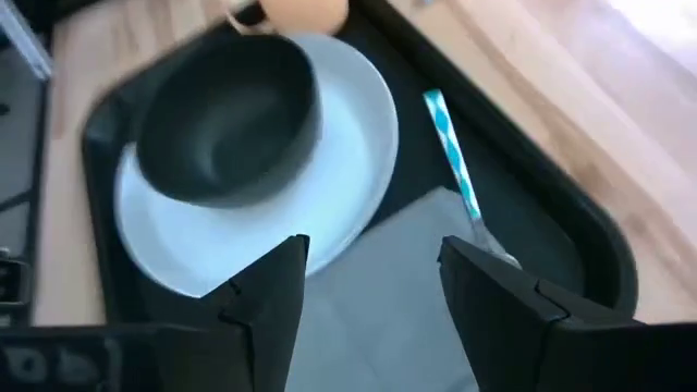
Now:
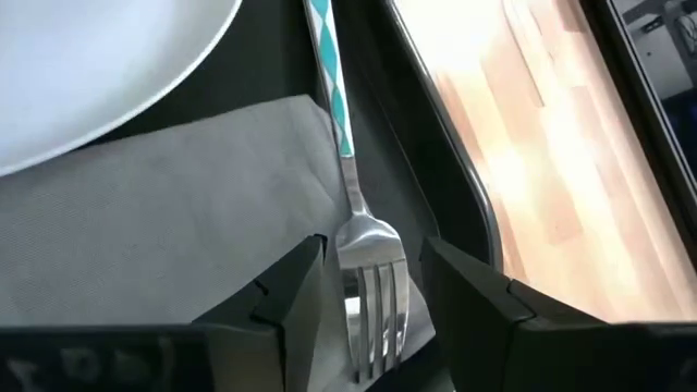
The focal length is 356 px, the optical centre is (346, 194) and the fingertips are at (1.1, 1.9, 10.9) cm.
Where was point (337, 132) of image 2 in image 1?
[466, 204]
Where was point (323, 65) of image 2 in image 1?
[452, 165]
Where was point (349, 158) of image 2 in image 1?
[477, 218]
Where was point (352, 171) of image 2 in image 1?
[481, 226]
